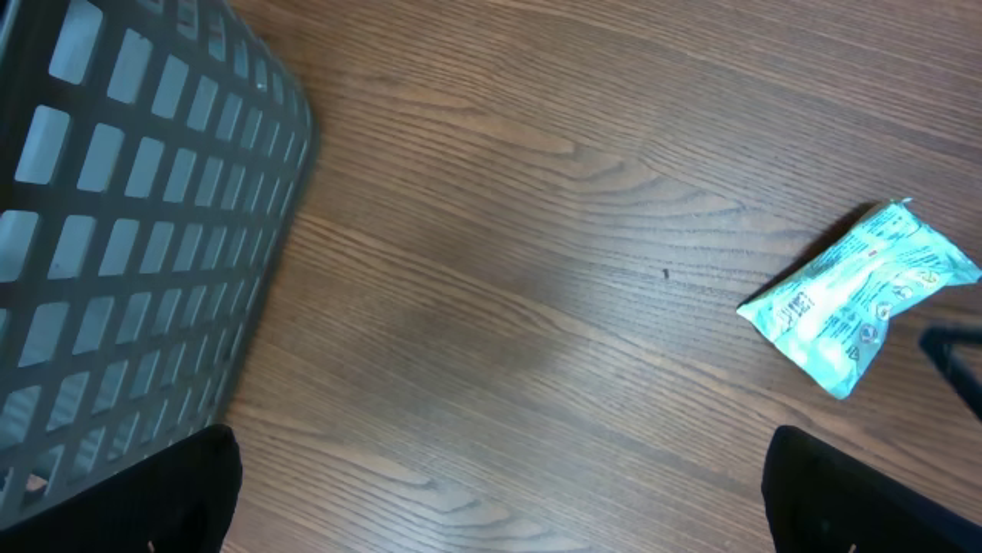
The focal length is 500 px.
Which way must you shift to be aligned with the teal packet: left or right? Answer in a sentence.

From the hand's current position, the teal packet is to the right.

Which way must you shift to be aligned with the grey basket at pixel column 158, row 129: left or right? Answer in a sentence.

From the hand's current position, the grey basket is to the left.

I want to point straight at the grey basket. In my camera view, up or down? Answer in a sentence.

In the wrist camera frame, the gripper points at the grey basket by going up.

Along the direction of approach, how far does the grey basket lie ahead of the tips? Measure in m. Round it. Answer in a sentence.

Measured along the approach axis, the fingertips are short of the grey basket by 0.15 m.

I'd like the distance from the camera to the teal packet. Measure in m. Round it. Answer in a sentence.

The camera sees the teal packet at a depth of 0.34 m.

